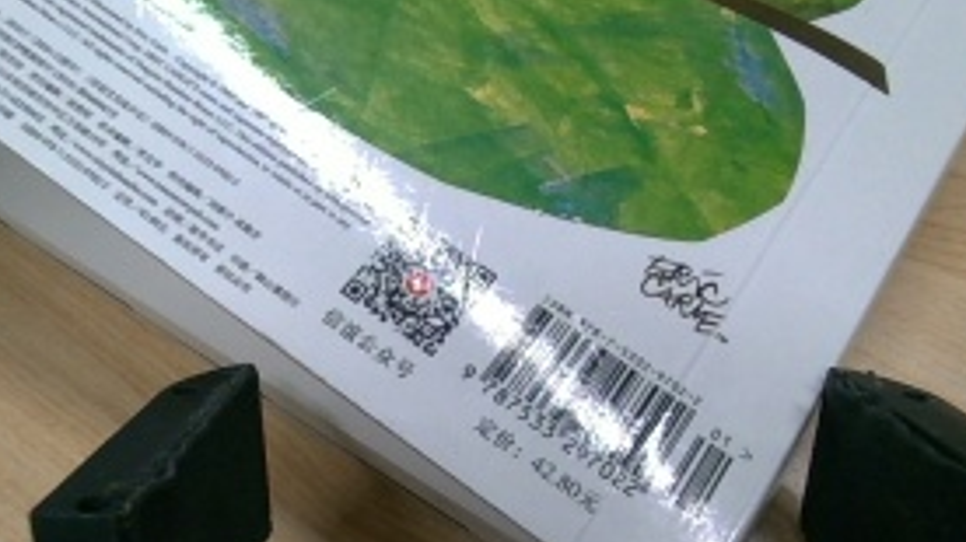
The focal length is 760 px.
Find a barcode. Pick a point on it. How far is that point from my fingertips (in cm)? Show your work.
Where the fingertips would meet: pixel (531, 432), depth ≈ 11.2 cm
Barcode: pixel (558, 375), depth ≈ 8.9 cm
Ahead = object depth − fingertip depth = 8.9 − 11.2 = -2.3 cm
Right of the fingertips ≈ 0.1 cm
Down from the fingertips ≈ -0.8 cm
Straight-line distance = √(ahead² + right² + down²) = √((-2.3)² + 0.1² + (-0.8)²) = 2.4 cm
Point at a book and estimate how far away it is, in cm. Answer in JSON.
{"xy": [516, 197], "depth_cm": 9.7}
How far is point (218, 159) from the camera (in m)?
0.109
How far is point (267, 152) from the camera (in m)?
0.109
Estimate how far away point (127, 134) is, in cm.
10.9
